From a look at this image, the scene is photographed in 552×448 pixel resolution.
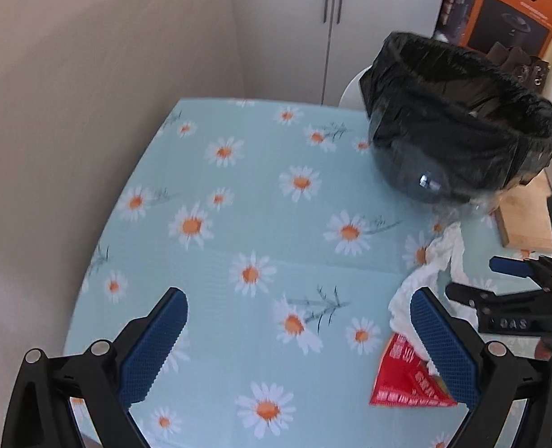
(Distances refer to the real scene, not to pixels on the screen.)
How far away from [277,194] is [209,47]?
1.845ft

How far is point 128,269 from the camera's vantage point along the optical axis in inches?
12.58

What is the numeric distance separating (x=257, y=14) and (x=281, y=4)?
12.9cm

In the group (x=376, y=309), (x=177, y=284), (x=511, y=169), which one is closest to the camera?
(x=511, y=169)

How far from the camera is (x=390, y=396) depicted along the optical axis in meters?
0.22

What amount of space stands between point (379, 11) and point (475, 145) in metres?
1.18

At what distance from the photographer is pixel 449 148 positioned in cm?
22.4

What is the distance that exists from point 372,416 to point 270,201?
0.29m

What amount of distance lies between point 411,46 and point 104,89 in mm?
456

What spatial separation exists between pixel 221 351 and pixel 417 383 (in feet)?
0.69

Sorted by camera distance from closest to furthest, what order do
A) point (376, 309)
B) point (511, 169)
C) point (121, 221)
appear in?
point (511, 169), point (376, 309), point (121, 221)

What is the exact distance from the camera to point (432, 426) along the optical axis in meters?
0.21

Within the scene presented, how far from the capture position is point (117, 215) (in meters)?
0.36

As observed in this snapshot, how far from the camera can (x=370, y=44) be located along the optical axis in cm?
107.8

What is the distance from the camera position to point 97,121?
0.33m

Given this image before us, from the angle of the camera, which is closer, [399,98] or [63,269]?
[399,98]

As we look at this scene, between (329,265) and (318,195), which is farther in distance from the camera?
(318,195)

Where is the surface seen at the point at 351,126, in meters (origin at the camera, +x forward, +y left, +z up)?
(0.445, -0.129, 0.168)

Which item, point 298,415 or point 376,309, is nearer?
point 298,415

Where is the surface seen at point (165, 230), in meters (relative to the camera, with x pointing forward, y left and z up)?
(0.348, 0.146, -0.010)

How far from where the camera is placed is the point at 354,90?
1.613 ft

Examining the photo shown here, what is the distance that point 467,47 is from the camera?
0.74m

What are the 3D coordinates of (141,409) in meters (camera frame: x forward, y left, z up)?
(0.231, 0.153, -0.206)
